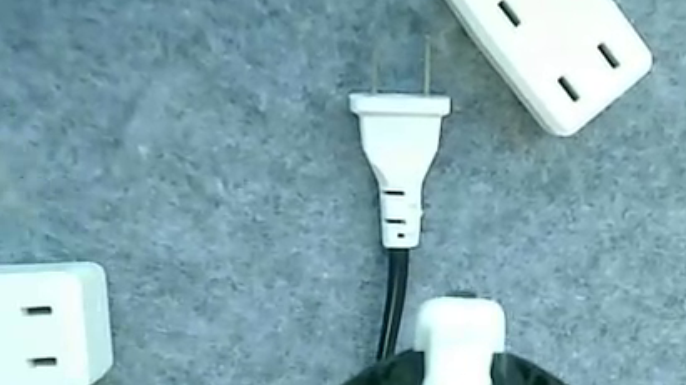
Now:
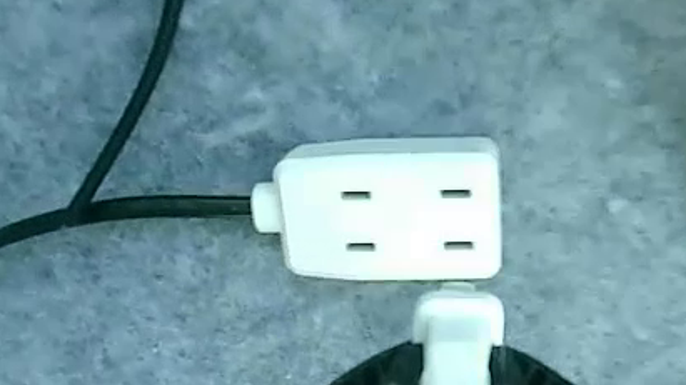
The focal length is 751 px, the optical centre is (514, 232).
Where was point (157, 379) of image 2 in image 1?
out of view
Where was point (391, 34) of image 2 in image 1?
out of view
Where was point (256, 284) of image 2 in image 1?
out of view
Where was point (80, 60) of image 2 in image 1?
out of view
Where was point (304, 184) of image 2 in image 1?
out of view
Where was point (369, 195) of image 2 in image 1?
out of view
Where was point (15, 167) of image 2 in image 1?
out of view
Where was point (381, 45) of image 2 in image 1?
out of view
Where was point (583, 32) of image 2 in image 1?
out of view
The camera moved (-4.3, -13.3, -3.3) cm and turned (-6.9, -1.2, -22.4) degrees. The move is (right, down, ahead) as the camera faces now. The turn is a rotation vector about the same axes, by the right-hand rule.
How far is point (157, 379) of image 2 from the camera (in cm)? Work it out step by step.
In image 1: out of view, so can't triangulate
Depth by eye ≈ 20.4 cm
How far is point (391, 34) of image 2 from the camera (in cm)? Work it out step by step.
In image 1: out of view, so can't triangulate
Depth by eye ≈ 17.3 cm
